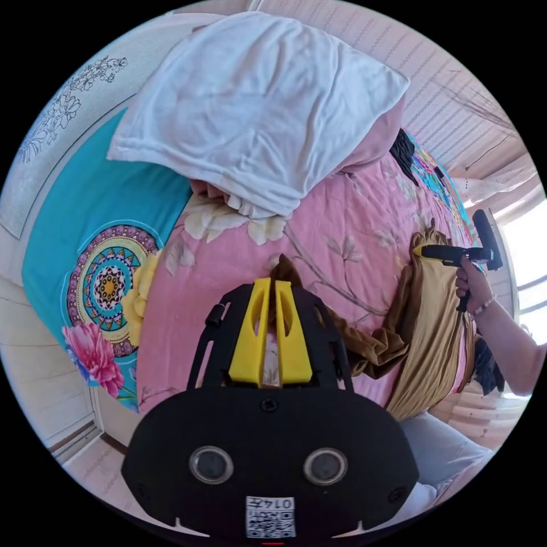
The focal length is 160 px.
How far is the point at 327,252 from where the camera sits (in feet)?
0.757

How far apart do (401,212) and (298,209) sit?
0.996 feet

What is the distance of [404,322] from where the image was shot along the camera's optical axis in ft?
0.776

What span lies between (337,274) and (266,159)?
0.591ft

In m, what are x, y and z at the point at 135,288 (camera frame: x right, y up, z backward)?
(-0.190, -0.012, -0.169)

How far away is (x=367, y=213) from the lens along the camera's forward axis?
10.84 inches

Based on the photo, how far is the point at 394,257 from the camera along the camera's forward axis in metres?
0.266

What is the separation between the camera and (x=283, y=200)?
206mm

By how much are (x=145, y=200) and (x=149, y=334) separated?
20.6 centimetres

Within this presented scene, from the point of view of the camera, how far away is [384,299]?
23.7 centimetres

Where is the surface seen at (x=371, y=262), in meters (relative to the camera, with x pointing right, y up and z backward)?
(0.167, 0.028, -0.247)

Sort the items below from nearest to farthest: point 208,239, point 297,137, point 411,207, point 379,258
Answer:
point 297,137 → point 208,239 → point 379,258 → point 411,207

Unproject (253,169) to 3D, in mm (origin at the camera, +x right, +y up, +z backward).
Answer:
(-26, 130, -164)

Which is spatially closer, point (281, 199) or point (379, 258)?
point (281, 199)

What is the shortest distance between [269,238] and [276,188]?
67 millimetres

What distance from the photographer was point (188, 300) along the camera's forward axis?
0.172 m

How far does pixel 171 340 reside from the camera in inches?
6.26

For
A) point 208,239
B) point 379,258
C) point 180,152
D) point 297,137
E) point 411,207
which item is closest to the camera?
point 180,152

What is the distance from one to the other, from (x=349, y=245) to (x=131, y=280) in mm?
337

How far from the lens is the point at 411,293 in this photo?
24.9 cm

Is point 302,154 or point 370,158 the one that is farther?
point 370,158

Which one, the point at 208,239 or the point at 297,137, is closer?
the point at 297,137

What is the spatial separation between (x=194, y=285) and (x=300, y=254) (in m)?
0.143
